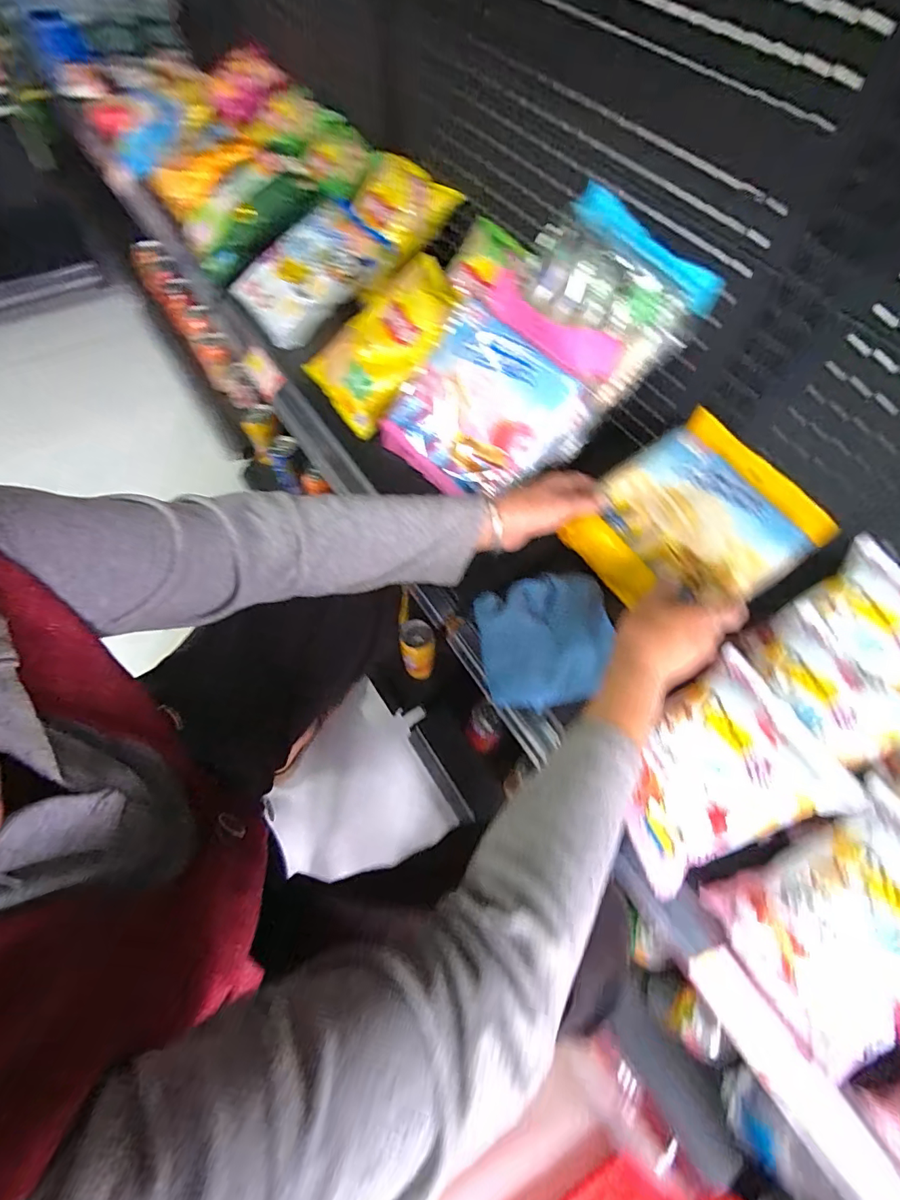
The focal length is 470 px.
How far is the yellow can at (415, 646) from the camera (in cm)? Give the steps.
Endpoints: (418, 619), (418, 681)
True span ≈ 10.2 cm
Apparent span = 681 - 619 = 62 px
Depth = focal length · true span / apparent span = 470 · 10.2 / 62 = 77.3 cm
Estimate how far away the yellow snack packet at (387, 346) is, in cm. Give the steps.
Endpoints: (449, 280), (330, 405)
True span ≈ 23.6 cm
Apparent span = √((449 - 330)² + (405 - 280)²) = 173 px
Depth = focal length · true span / apparent span = 470 · 23.6 / 173 = 64.1 cm
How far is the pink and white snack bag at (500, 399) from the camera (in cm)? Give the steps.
Endpoints: (394, 455), (552, 351)
True span ≈ 22.2 cm
Apparent span = √((552 - 394)² + (455 - 351)²) = 189 px
Depth = focal length · true span / apparent span = 470 · 22.2 / 189 = 55.2 cm
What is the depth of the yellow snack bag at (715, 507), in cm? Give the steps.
Endpoints: (622, 605), (767, 460)
True span ≈ 22.5 cm
Apparent span = √((767 - 622)² + (605 - 460)²) = 205 px
Depth = focal length · true span / apparent span = 470 · 22.5 / 205 = 51.6 cm
